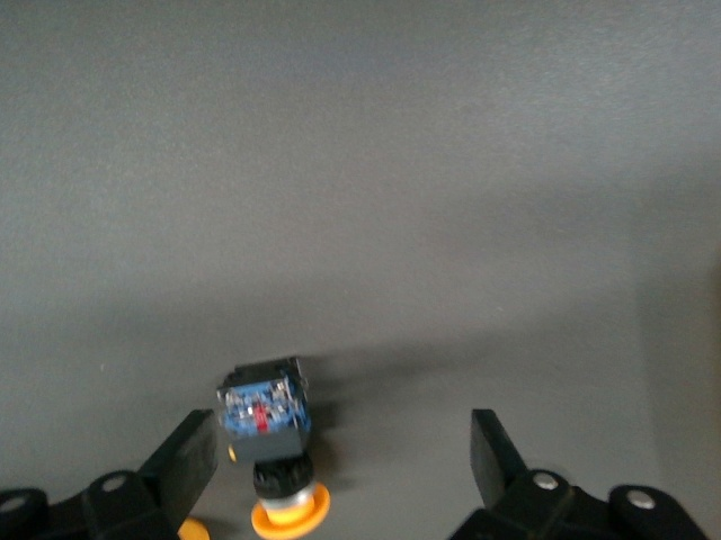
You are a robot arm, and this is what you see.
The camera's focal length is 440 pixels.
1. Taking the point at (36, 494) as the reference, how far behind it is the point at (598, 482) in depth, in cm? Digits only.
13.7
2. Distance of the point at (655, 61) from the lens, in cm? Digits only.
19.5
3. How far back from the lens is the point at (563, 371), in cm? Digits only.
22.5
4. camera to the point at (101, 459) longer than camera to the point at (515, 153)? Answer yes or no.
yes
